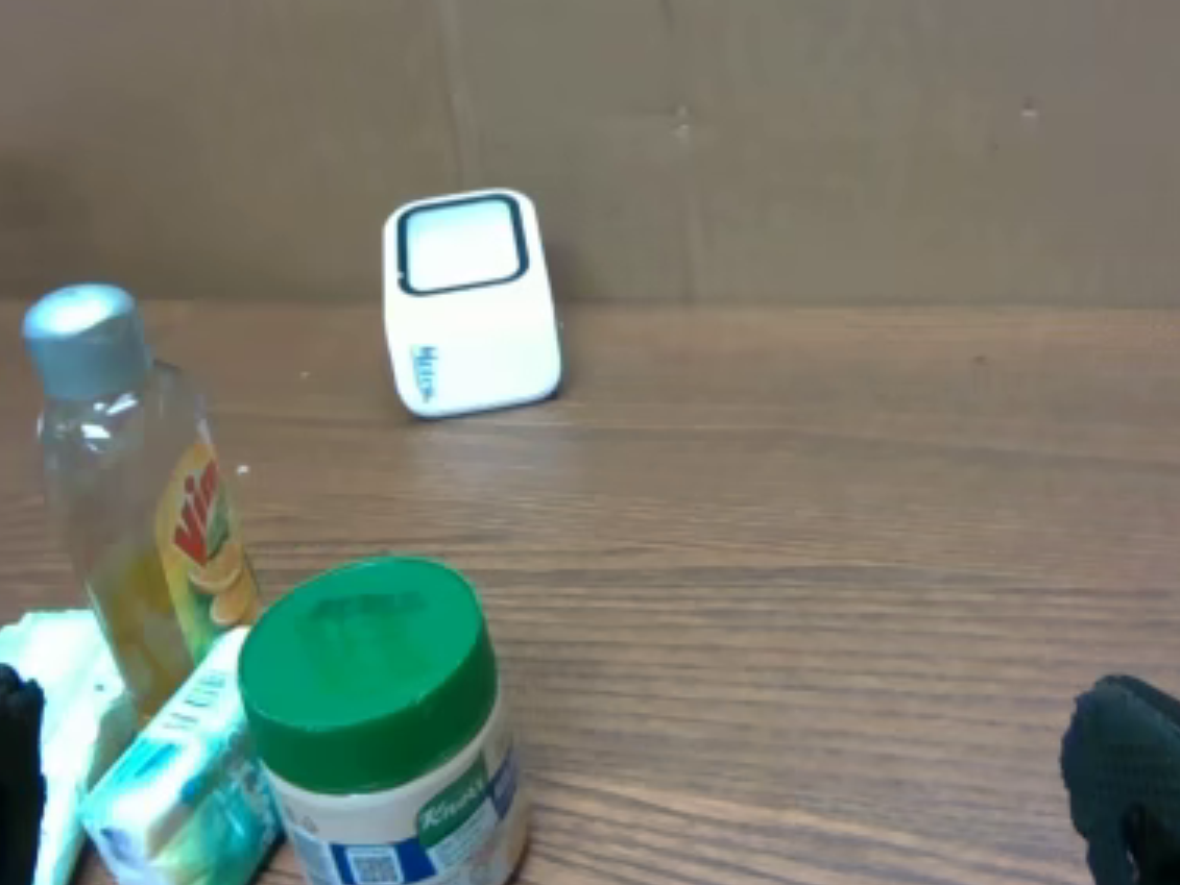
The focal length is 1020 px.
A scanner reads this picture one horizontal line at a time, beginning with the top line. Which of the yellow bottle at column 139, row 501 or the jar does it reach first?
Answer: The yellow bottle
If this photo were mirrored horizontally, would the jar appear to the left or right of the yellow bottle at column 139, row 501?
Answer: Left
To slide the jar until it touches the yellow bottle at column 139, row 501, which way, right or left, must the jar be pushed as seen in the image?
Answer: Left
